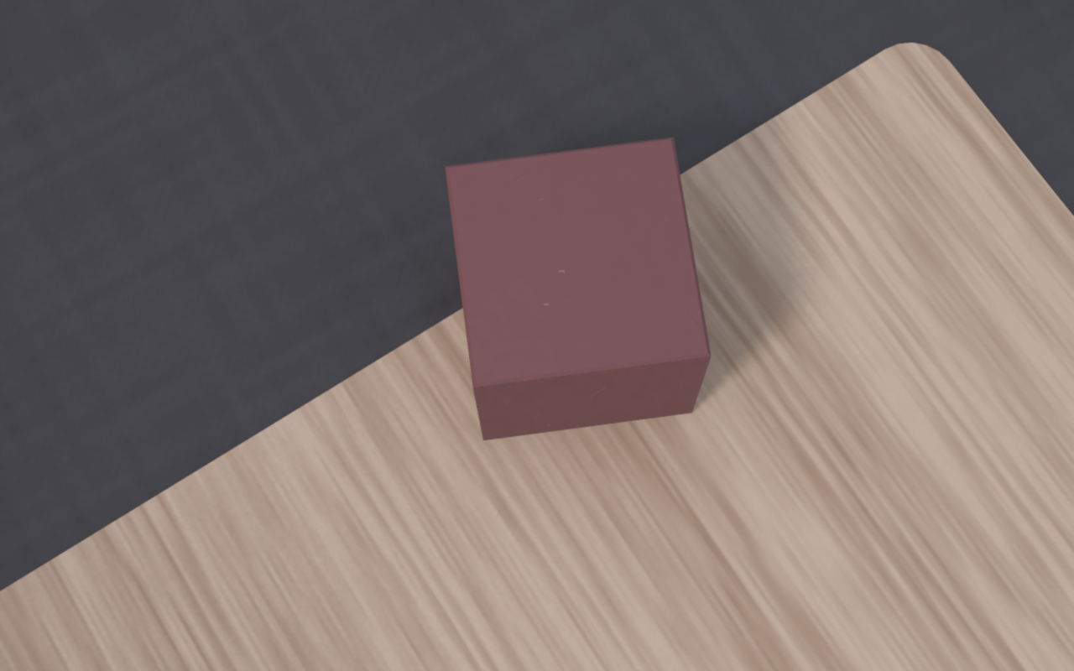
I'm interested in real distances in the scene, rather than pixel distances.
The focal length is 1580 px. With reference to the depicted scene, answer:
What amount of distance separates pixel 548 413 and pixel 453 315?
0.034 metres

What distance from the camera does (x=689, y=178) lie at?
0.321 m

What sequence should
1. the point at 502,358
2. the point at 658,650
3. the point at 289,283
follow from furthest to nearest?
the point at 289,283 > the point at 658,650 > the point at 502,358

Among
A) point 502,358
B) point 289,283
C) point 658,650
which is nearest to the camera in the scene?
point 502,358

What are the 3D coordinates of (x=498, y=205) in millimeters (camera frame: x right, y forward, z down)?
(-7, 275, -23)

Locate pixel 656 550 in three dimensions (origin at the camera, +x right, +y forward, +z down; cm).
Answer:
(2.3, 29.9, 4.1)

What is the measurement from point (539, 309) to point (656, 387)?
28mm

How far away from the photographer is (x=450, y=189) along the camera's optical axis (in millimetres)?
277

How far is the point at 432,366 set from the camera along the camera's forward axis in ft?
1.016

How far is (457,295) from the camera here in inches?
12.37

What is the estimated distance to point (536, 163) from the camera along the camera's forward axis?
27.8cm

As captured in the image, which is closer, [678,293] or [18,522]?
[678,293]

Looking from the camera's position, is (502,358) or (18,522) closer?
(502,358)

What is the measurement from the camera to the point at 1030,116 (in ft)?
1.063

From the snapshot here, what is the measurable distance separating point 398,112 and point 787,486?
0.361ft

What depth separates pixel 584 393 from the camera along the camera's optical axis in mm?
280

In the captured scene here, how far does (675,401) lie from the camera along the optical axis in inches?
11.60

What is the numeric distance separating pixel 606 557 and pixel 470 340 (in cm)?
5.6

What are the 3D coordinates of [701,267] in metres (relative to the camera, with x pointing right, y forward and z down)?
(0.033, 0.315, -0.014)

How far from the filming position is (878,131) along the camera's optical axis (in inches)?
12.72

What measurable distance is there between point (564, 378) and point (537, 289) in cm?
1.6

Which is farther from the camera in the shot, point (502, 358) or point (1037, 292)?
point (1037, 292)
